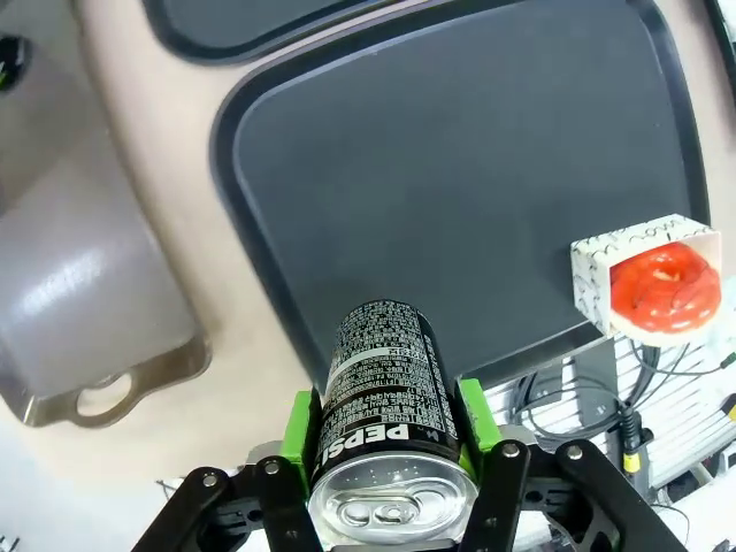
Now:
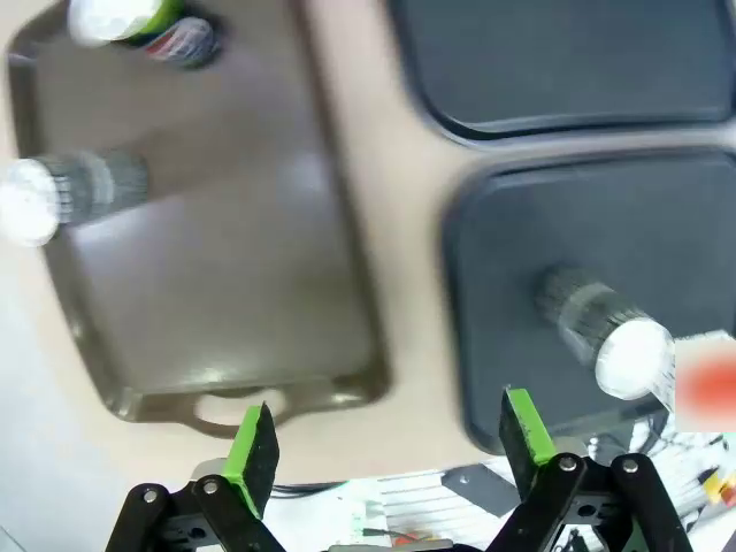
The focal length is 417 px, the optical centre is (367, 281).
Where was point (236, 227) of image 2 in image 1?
[54, 216]
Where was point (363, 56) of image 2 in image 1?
[117, 22]
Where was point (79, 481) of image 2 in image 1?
[41, 501]
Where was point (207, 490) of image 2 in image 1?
on the gripper
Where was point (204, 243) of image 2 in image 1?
[37, 239]
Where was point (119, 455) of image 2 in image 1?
[54, 468]
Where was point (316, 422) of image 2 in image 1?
[183, 404]
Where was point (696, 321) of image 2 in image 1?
[625, 204]
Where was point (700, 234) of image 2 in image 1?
[588, 85]
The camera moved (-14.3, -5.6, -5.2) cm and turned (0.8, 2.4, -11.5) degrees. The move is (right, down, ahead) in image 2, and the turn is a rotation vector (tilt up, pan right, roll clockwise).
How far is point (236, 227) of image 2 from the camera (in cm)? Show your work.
Same point in image 1: (54, 216)
Lens distortion: too large to triangulate
Depth by eye: about 30.3 cm
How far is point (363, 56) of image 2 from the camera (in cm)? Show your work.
Same point in image 1: (117, 22)
Lens distortion: too large to triangulate
Depth by eye: about 26.4 cm
